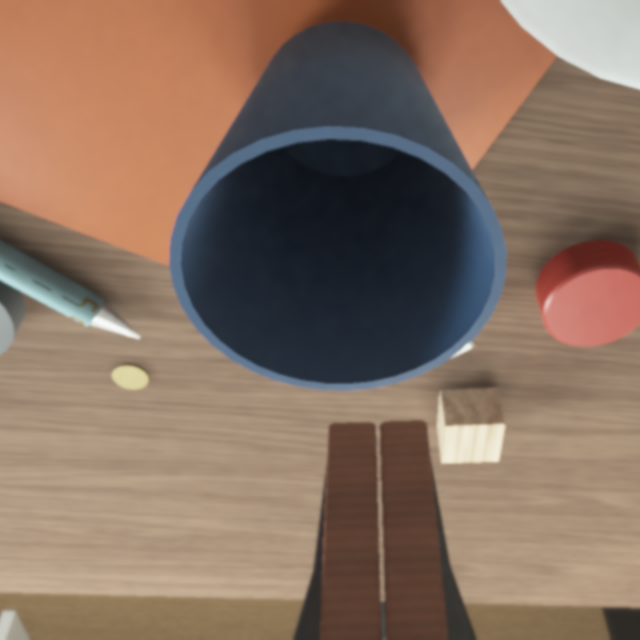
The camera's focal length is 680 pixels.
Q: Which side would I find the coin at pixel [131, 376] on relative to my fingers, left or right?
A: left
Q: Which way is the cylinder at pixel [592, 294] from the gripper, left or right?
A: right
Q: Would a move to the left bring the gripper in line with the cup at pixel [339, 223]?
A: yes
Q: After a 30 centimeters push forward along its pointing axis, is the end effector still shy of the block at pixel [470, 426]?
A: no
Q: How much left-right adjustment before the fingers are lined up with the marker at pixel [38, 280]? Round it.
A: left by 15 centimeters
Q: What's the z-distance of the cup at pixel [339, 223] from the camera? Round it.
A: approximately 25 centimeters
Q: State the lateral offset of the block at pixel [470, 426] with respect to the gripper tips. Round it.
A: right by 5 centimeters
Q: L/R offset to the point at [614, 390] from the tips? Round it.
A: right by 13 centimeters
